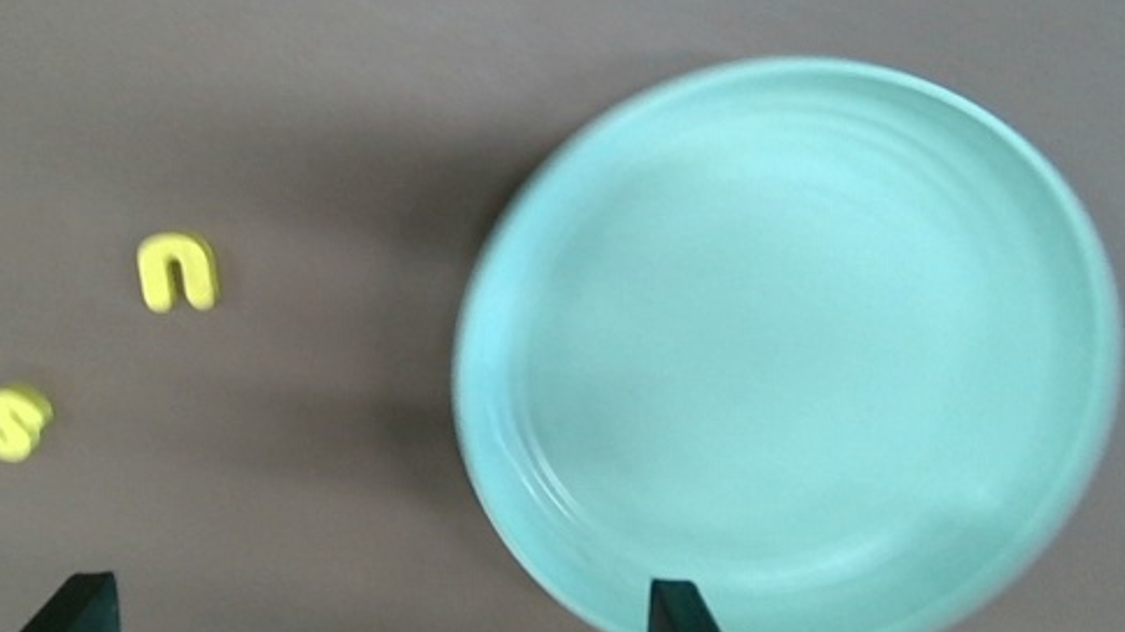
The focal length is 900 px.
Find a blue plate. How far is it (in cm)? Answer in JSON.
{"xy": [789, 342], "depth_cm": 29.5}
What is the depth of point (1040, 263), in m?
0.272
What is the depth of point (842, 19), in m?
0.272
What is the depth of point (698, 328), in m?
0.295
